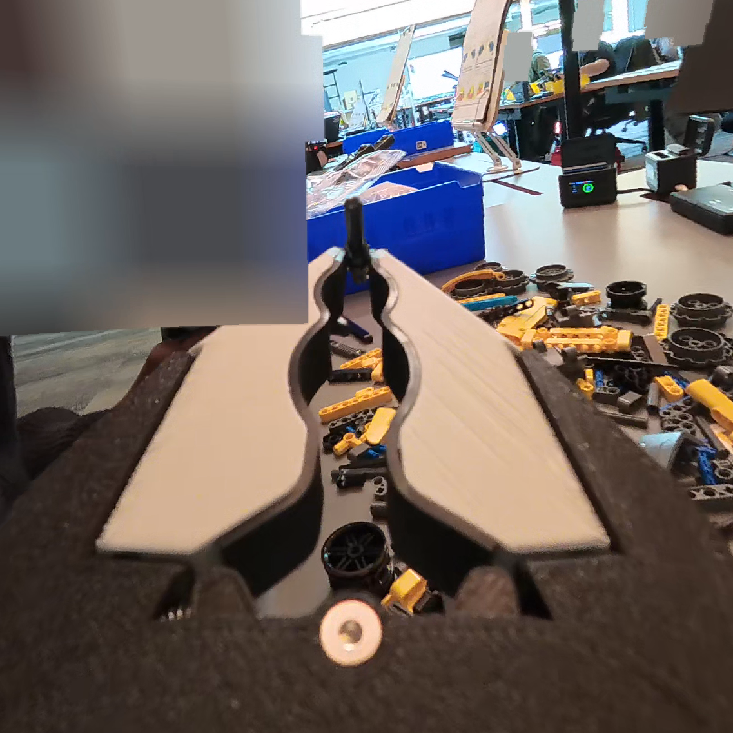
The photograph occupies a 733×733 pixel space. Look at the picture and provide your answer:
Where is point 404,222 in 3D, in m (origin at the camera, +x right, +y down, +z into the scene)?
(0.044, -0.172, 0.577)

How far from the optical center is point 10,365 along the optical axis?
323 millimetres

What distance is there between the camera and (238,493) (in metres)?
0.07

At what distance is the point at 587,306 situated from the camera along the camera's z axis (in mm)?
445

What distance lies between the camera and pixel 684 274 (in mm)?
458

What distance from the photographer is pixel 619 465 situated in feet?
0.25

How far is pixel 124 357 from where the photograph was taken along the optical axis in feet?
9.12

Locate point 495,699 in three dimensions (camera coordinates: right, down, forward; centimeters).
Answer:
(1.2, 3.0, 5.2)

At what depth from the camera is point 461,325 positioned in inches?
4.06

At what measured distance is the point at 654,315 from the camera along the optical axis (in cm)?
40.6

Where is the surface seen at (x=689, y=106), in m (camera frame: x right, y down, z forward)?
(0.249, -0.204, 0.377)

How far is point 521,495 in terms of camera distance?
0.07m
